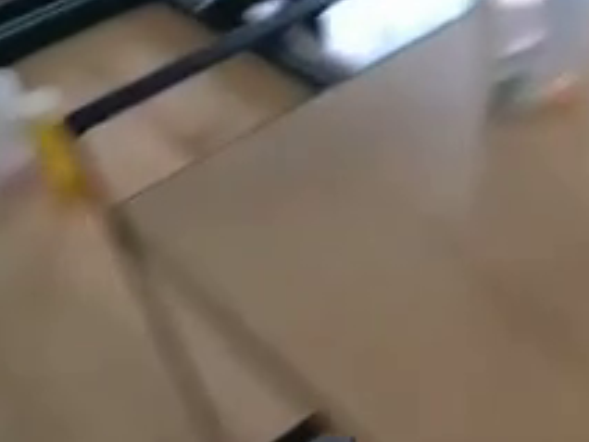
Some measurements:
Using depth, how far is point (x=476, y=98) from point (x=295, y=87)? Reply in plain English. It comes to 323 mm.
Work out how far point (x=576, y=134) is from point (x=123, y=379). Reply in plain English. Around 258 mm.
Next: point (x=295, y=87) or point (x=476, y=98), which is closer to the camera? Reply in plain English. Point (x=476, y=98) is the nearer one.
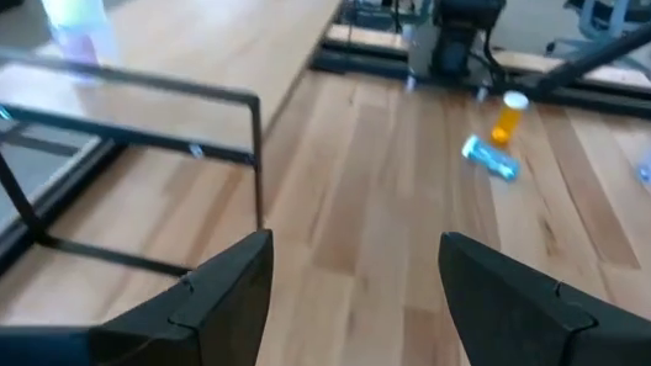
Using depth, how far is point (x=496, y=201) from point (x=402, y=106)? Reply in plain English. It comes to 199 mm.
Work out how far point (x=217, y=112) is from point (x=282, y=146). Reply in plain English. Around 221 mm.
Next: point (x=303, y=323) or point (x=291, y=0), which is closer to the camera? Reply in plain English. Point (x=303, y=323) is the nearer one.
